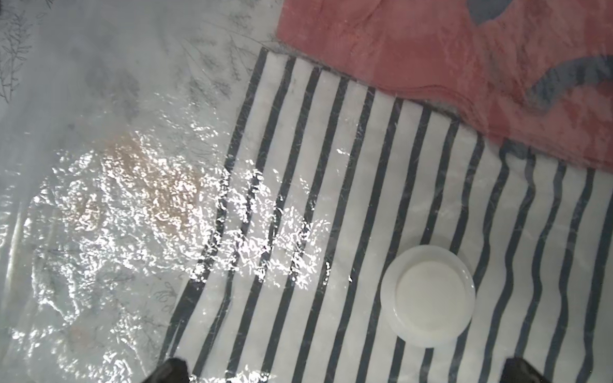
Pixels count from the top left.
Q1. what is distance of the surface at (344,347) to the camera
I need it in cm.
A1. 21.0 cm, roughly.

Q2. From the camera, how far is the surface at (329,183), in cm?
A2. Close to 21.7 cm.

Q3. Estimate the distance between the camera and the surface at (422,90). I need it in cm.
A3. Roughly 20.6 cm from the viewpoint.

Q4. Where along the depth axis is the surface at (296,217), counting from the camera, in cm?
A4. 21.7 cm or so.

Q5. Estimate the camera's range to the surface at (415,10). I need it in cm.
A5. The surface at (415,10) sits about 20.6 cm away.

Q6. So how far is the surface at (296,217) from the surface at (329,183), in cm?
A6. About 2.9 cm.

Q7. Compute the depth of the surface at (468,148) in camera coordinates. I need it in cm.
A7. 21.3 cm, roughly.

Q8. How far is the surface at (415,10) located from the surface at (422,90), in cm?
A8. Best guess: 4.7 cm.

